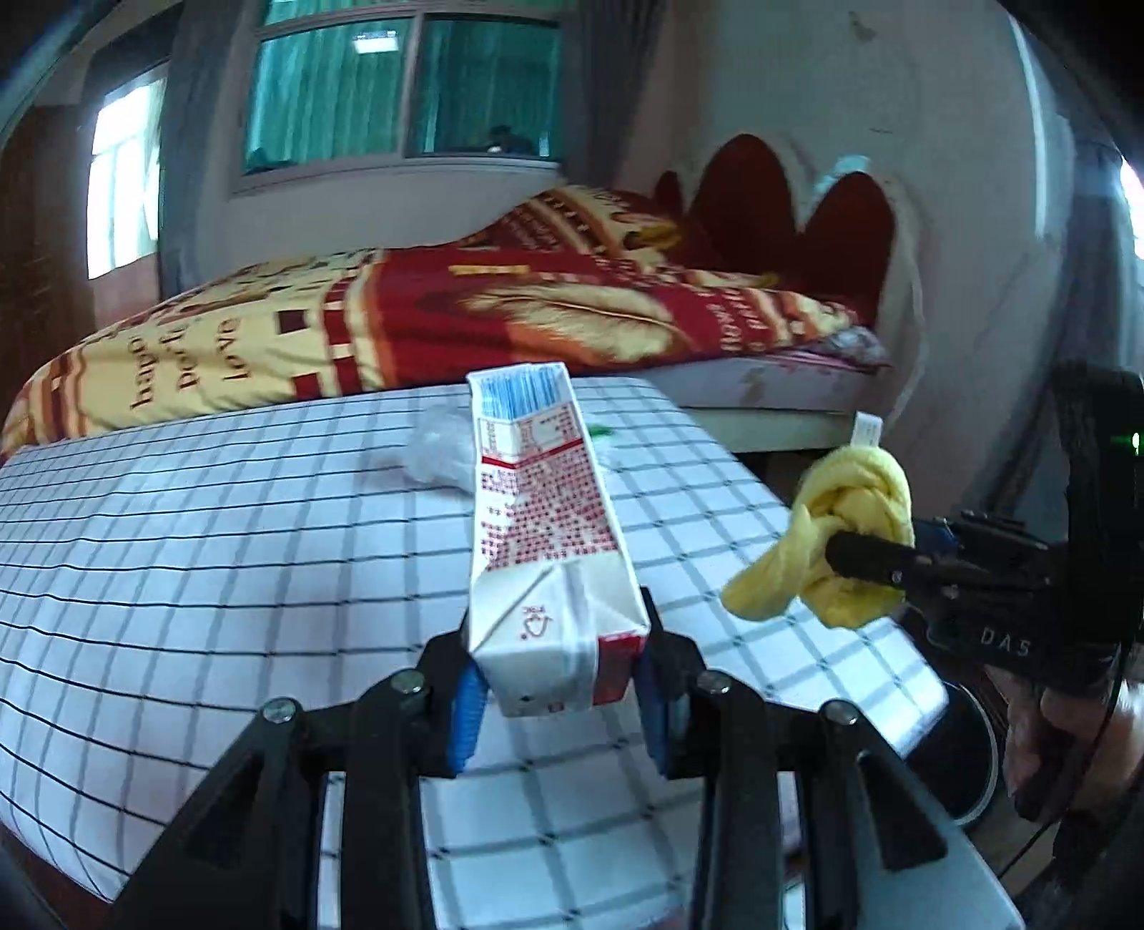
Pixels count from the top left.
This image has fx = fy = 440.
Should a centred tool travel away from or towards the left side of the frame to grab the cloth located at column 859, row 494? away from
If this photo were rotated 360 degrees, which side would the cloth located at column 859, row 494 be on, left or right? right
